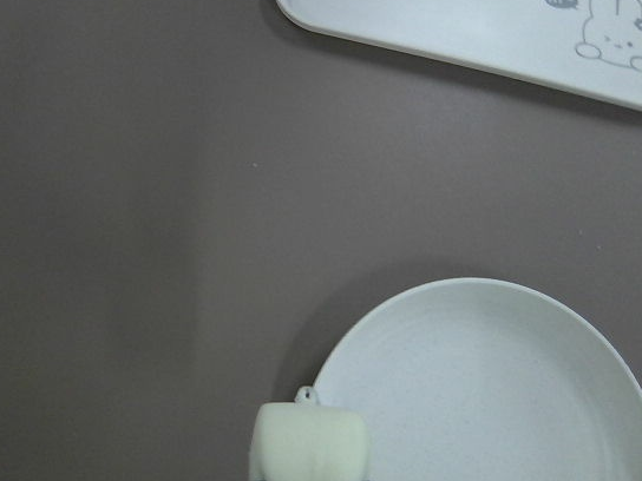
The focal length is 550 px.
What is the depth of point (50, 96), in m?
0.333
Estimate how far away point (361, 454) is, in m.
0.145
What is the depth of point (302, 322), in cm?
31.5
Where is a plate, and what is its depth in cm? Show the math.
Position in the image: (490, 394)
Edge pixels: (316, 389), (640, 389)
Size in the image = 640 - 316 = 324 px
True size: about 17.7 cm
Distance from the camera = focal length * true size / size in the image = 550 * 17.7 / 324 = 30.0 cm
